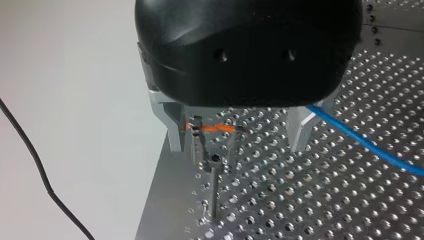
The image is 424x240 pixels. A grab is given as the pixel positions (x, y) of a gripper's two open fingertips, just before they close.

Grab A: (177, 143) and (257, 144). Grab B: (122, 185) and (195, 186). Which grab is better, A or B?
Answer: A

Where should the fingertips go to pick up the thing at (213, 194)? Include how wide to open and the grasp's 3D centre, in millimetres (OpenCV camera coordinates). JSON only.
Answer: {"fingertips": [[203, 176], [233, 120]], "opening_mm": 50, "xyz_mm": [2, 12, 209]}

